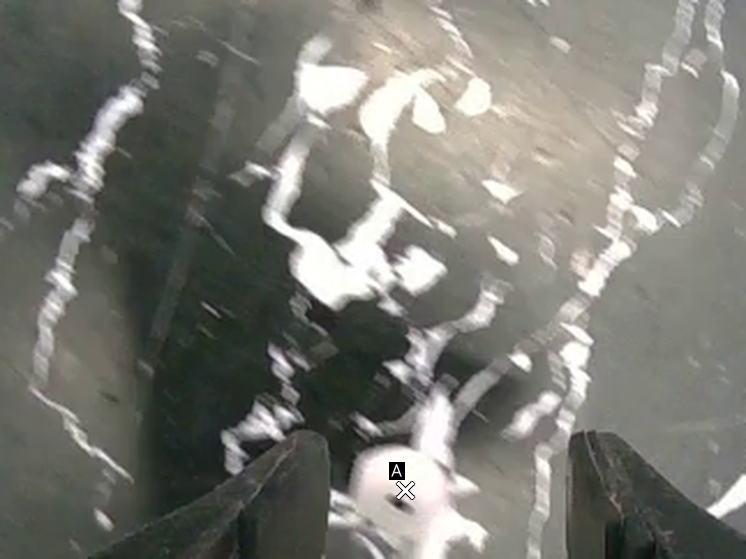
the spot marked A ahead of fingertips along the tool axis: 0.005 metres
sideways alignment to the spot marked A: left 0.009 metres
